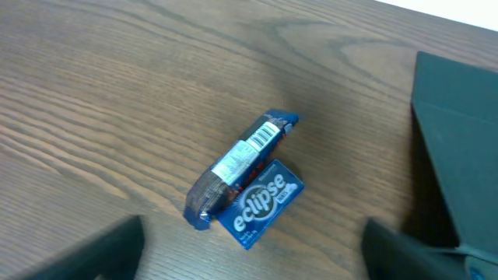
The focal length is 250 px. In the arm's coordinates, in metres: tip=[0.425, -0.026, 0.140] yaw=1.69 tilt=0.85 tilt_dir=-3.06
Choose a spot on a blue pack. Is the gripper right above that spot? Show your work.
Blue pack: at (258, 205)
Spot straight below the gripper: (242, 237)
Offset right in the image ≈ 0.013 m
Offset up in the image ≈ 0.027 m
Image right, in the arm's axes = (cos(yaw), sin(yaw)) = (cos(1.69), sin(1.69)) = (-0.119, 0.993)
Image up, in the arm's axes = (-sin(yaw), cos(yaw)) = (-0.993, -0.119)
Move = offset right × image right + offset up × image up = 0.013 × (-0.119, 0.993) + 0.027 × (-0.993, -0.119) = (-0.028, 0.010) m
New position = tip + move = (0.425, -0.026) + (-0.028, 0.010) = (0.397, -0.016) m
Length of the move = √((-0.028)² + 0.010²) = 0.030 m
Lined up (within 0.02 m)? 0.030 ≥ 0.02, so no
